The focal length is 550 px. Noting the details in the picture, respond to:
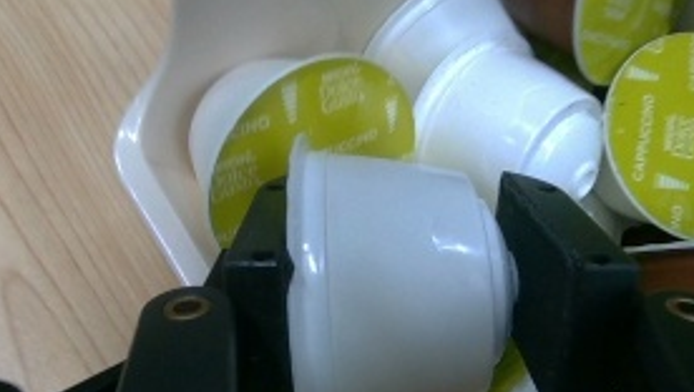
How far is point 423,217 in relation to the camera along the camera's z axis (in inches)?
3.18

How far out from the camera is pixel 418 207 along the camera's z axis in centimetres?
8.2

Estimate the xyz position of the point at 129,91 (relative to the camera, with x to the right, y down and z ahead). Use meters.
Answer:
(-0.071, -0.034, 0.180)

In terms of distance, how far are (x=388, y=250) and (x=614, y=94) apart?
0.287 ft

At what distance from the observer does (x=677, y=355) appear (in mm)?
60

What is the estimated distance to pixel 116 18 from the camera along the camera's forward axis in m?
0.19

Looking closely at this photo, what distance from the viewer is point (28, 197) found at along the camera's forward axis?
157mm

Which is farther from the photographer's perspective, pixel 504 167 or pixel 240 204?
pixel 504 167

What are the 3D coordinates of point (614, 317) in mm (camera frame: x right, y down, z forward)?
(36, 16, 72)

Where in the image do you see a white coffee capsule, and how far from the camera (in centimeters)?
(391,282), 7.5 centimeters

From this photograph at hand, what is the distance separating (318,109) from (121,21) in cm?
11.9

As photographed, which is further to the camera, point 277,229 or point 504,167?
point 504,167

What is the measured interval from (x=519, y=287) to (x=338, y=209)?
0.03m

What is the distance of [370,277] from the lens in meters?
0.07

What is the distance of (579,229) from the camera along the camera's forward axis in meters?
0.08

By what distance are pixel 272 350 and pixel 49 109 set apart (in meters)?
0.14

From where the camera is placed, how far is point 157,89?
0.11 metres

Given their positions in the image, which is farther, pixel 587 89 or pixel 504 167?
pixel 587 89
